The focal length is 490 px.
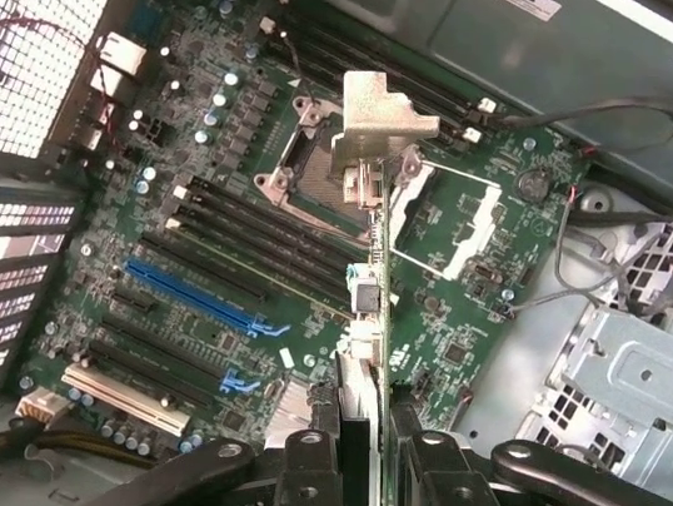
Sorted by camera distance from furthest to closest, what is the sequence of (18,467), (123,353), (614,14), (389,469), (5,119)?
(123,353) → (18,467) → (5,119) → (614,14) → (389,469)

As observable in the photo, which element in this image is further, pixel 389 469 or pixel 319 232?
pixel 319 232

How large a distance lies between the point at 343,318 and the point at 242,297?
0.226 feet

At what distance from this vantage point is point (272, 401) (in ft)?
1.098

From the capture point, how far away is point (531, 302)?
296mm

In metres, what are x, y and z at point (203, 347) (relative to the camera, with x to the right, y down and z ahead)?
(-0.090, 0.064, 0.331)

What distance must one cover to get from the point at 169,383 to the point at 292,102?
0.665ft

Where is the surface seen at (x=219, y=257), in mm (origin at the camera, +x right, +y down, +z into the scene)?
(-77, 3, 326)

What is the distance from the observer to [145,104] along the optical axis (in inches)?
12.45

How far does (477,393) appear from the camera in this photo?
355 millimetres

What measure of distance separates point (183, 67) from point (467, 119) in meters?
0.185

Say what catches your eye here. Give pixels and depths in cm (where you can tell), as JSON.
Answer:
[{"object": "thin green gpu", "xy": [374, 327]}, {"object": "CPU socket", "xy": [310, 160], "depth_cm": 32.2}, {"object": "silver end bracket", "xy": [379, 113]}, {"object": "motherboard", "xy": [224, 242], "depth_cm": 32.2}]

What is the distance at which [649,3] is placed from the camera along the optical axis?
0.586ft

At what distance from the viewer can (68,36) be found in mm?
260

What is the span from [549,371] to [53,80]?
1.209 feet

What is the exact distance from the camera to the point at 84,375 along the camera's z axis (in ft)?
1.041

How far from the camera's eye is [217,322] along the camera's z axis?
33.0 centimetres

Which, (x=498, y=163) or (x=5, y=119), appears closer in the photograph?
(x=5, y=119)
